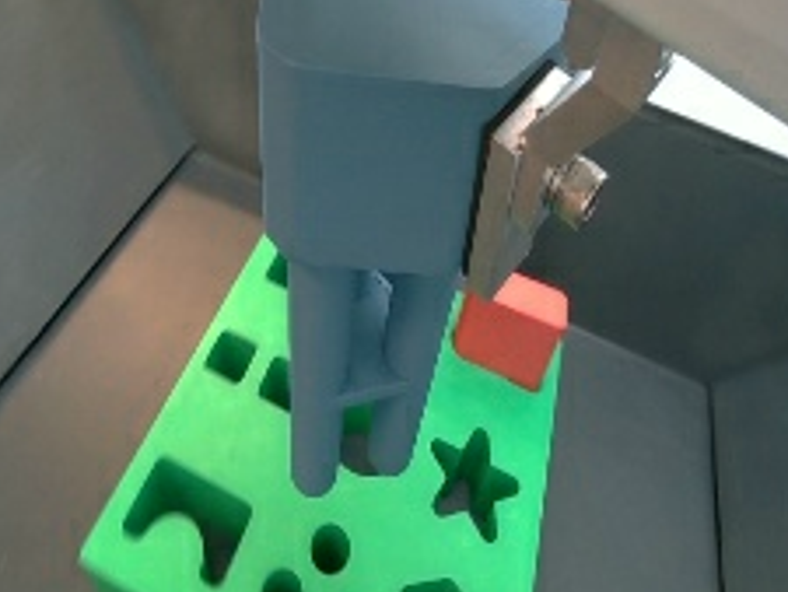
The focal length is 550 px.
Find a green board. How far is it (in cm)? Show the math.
Location: (250, 551)
Endpoints: (150, 428), (530, 581)
Apparent size = sqrt((530 - 150)**2 + (581 - 428)**2) = 410 px
Physical size ~ 22.9 cm
Distance from the camera = focal length * physical size / apparent size = 550 * 22.9 / 410 = 30.7 cm
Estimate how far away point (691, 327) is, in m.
0.44
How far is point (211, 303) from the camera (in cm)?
44.2
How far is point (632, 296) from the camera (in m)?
0.45
